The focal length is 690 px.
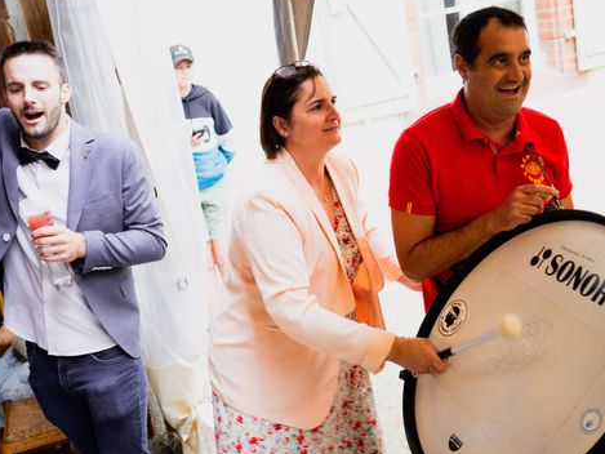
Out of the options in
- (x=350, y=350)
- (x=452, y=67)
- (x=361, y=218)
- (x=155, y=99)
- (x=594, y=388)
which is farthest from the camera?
(x=452, y=67)

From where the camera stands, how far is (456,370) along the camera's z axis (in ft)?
5.56

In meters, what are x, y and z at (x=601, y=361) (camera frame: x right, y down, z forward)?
(0.59, 0.27, 1.36)

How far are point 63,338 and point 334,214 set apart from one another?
919 mm

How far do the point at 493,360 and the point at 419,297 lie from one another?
3432 millimetres

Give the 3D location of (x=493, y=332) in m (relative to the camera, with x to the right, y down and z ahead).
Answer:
(0.45, 0.25, 1.64)

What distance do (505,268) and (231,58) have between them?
3.77 meters

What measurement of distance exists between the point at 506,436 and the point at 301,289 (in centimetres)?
59

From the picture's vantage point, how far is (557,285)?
5.03 feet

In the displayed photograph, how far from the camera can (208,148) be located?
453 cm

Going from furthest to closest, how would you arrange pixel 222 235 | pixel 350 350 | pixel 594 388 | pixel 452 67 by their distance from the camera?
pixel 452 67 > pixel 222 235 > pixel 350 350 > pixel 594 388

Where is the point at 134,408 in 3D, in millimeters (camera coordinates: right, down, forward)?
(-541, 585, 2266)

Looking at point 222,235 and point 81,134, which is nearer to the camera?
point 81,134

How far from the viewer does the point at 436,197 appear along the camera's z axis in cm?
194

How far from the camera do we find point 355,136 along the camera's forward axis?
5.61 m

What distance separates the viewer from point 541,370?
1485 mm

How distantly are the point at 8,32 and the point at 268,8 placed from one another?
7.75ft

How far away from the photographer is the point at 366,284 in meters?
2.04

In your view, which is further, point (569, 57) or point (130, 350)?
point (569, 57)

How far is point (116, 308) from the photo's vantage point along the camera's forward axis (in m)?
2.22

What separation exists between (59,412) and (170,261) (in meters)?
0.86

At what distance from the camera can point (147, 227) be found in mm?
2273
